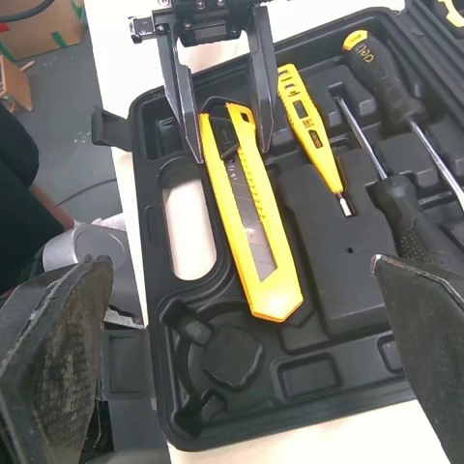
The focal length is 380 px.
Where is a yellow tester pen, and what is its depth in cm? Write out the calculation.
Pixel: (306, 106)
Edge pixels: (303, 147), (327, 136)
Size in pixels = √((327 - 303)² + (147 - 136)²) = 26 px
Actual size ≈ 1.6 cm
Distance from the camera = focal length · actual size / size in pixels = 380 · 1.6 / 26 = 23.4 cm
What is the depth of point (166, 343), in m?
0.179
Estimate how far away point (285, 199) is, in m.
0.208
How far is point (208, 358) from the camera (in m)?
0.179
